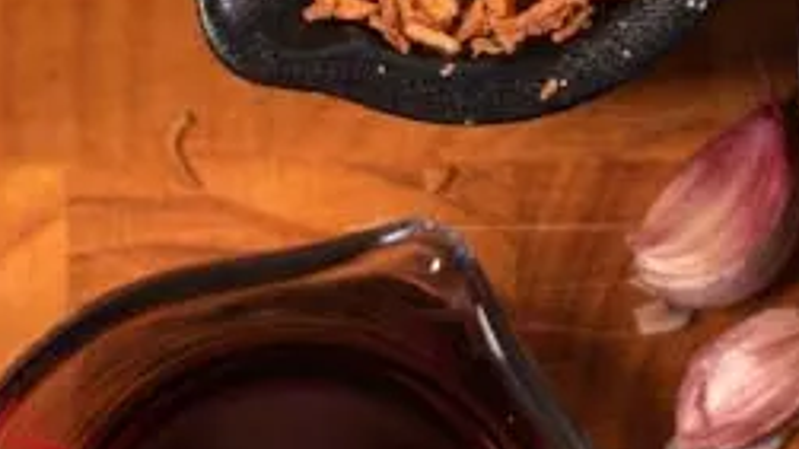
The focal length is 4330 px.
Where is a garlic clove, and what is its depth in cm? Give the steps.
Position in the image: (724, 218)
Edge pixels: (647, 310), (791, 125)
Size in pixels = sqrt((791 - 647)^2 + (310 - 125)^2) = 234 px
True size ≈ 2.9 cm
Distance = focal length * true size / size in pixels = 4330 * 2.9 / 234 = 53.7 cm
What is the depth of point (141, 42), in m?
0.560
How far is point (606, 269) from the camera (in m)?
0.556
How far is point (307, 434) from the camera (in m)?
0.537
